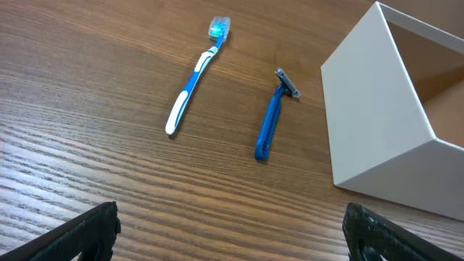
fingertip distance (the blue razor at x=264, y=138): 14.3 centimeters
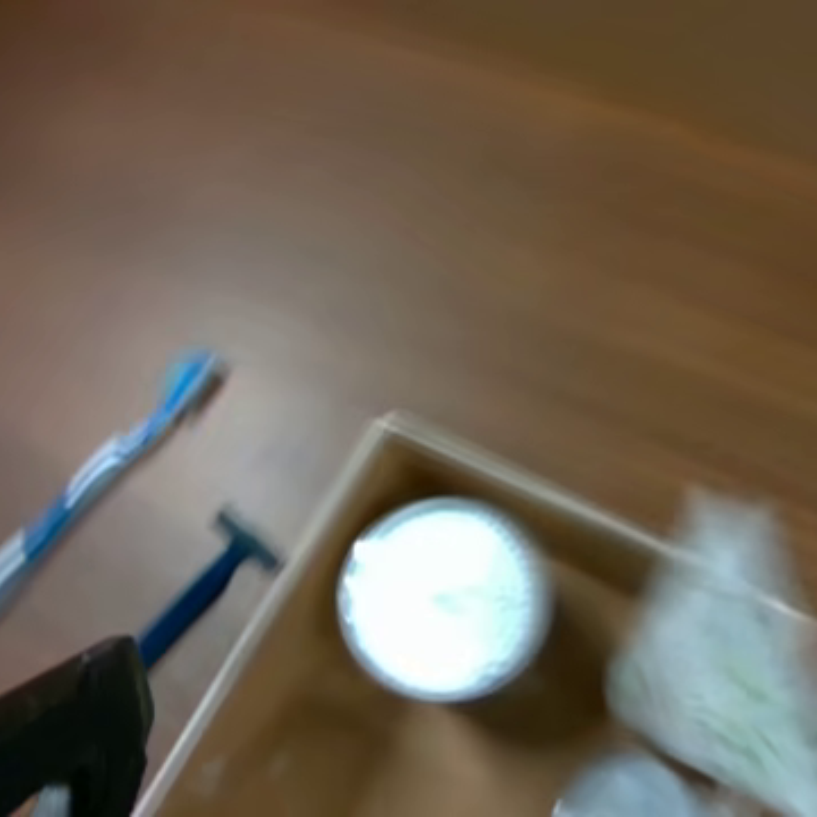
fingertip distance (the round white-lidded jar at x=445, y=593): 21.0 centimeters
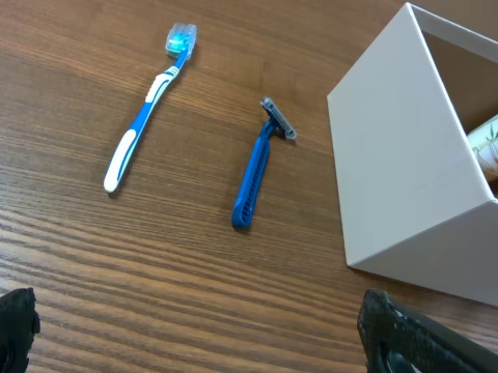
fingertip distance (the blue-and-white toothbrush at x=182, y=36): 26.7 centimeters
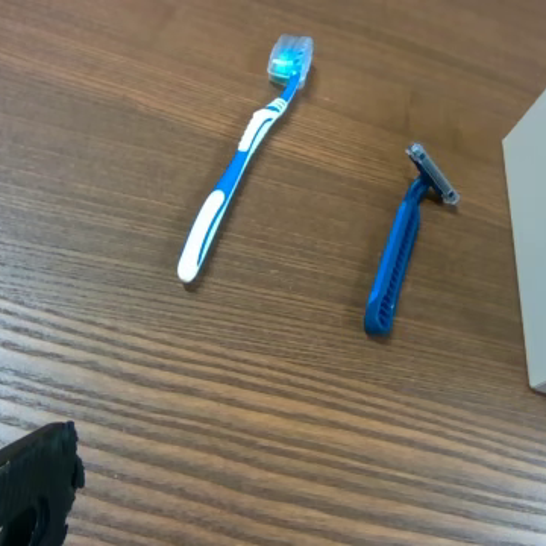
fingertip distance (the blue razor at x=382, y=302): 14.2 centimeters
